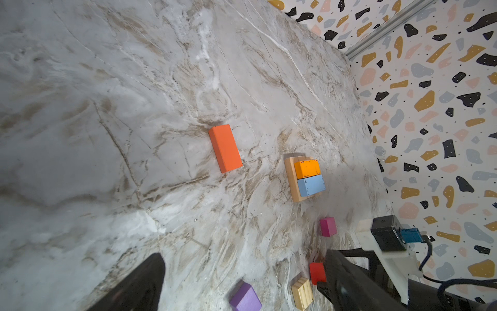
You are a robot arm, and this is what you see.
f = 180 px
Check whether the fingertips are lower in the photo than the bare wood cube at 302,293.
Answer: No.
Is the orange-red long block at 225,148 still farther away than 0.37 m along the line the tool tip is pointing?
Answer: No.
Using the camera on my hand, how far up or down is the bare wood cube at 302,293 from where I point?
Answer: Around 0.198 m down, I think.
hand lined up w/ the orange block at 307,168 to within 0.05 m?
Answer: No.
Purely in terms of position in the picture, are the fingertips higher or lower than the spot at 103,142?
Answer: The fingertips are lower in the picture.
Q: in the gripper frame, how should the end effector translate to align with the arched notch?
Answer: Move 0.121 m right and 0.198 m down to align with the arched notch.
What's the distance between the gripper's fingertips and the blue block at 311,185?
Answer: Something like 0.248 m.
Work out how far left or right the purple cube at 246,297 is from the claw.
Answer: Just about 0.001 m right.
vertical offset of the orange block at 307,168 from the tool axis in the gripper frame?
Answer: The gripper's vertical error to the orange block at 307,168, expressed in its own frame, is 0.063 m down.
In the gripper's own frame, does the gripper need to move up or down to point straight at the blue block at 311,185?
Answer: In the gripper's own frame, the vertical direction toward the blue block at 311,185 is down.
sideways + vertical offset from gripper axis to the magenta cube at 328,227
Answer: The sideways and vertical offset from the gripper's axis to the magenta cube at 328,227 is 0.162 m right and 0.169 m down.
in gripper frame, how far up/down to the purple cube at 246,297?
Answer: The up/down move of the end effector in its own frame that lines it up with the purple cube at 246,297 is 0.143 m down.
